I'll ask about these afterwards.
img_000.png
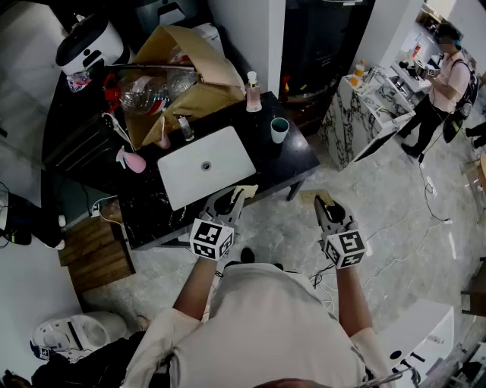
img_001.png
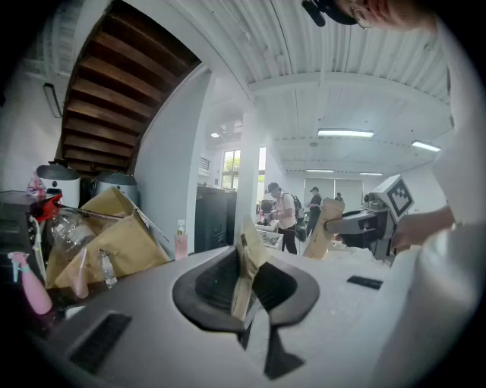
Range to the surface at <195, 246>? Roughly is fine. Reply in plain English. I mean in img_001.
Approximately 113 centimeters.
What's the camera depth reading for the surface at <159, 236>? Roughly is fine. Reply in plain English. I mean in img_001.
Maybe 112 centimeters.
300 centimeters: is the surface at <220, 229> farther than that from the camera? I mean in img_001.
No.
